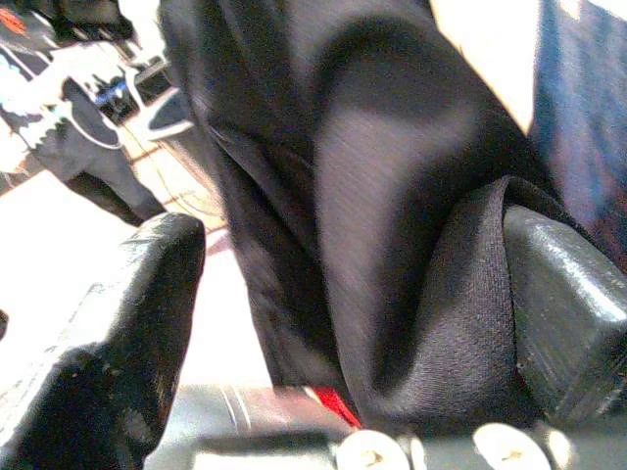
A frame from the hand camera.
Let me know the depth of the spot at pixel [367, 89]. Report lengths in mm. 95 mm.
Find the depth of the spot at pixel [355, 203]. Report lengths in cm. 9.8 cm.
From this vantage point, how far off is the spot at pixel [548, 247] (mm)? 73 mm.
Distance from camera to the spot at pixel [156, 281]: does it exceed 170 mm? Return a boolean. False
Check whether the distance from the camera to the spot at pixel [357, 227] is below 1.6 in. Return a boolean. False
